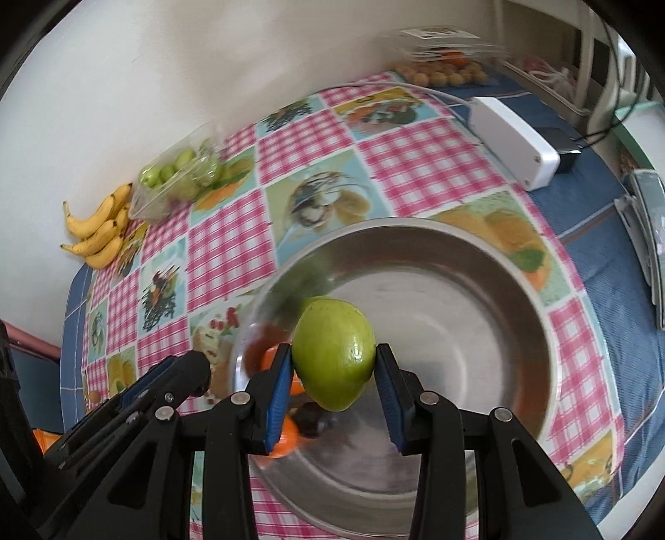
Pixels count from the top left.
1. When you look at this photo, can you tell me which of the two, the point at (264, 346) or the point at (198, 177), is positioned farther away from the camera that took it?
the point at (198, 177)
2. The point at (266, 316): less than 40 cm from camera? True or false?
true
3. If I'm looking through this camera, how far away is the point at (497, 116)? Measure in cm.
17.4 cm
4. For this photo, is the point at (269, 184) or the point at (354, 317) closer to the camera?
the point at (354, 317)
